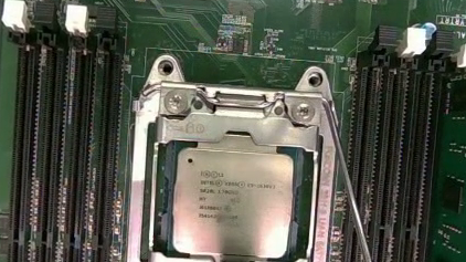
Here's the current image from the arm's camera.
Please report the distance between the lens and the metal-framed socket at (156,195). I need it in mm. around 164 mm
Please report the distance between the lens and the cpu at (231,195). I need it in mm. around 160 mm
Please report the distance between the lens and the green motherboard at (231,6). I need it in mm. around 165 mm
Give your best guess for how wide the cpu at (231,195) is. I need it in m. around 0.044 m
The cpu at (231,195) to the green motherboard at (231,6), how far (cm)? around 7.1 cm
